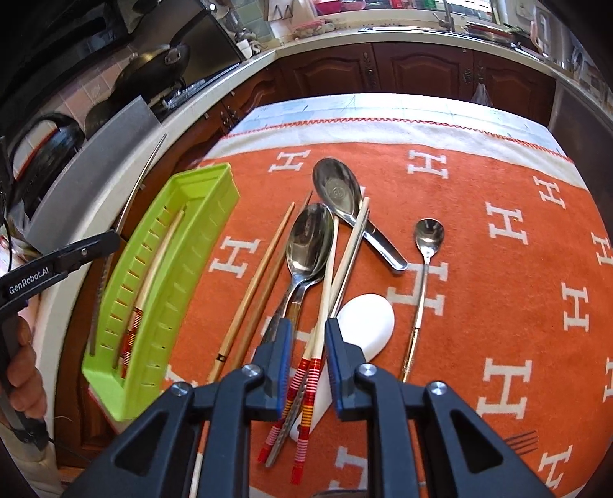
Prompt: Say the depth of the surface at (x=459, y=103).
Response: 28.6 cm.

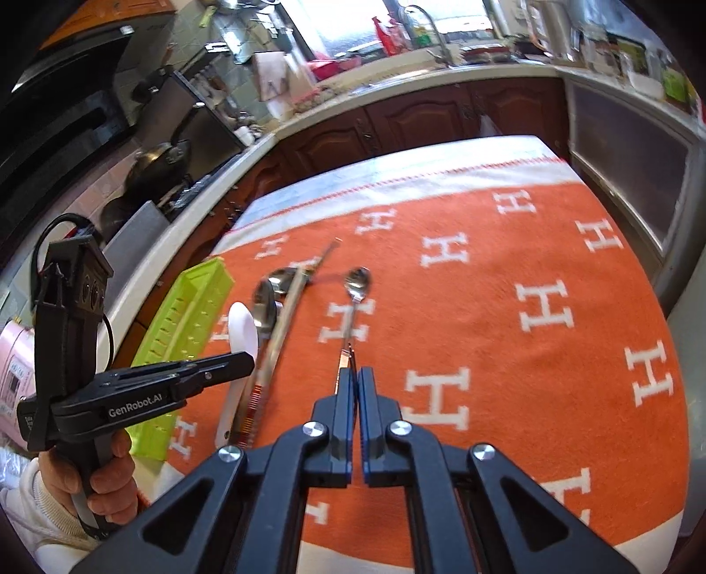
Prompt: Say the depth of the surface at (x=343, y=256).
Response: 31.0 cm.

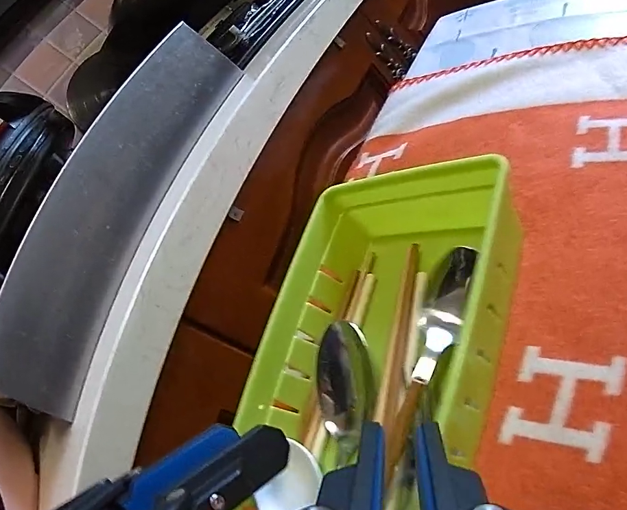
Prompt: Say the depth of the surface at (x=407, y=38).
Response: 51.8 cm.

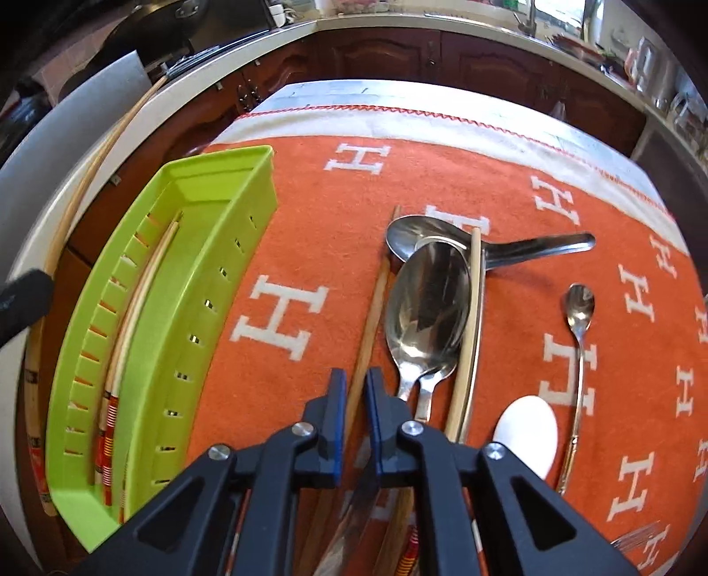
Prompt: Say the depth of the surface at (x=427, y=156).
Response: 19.9 cm.

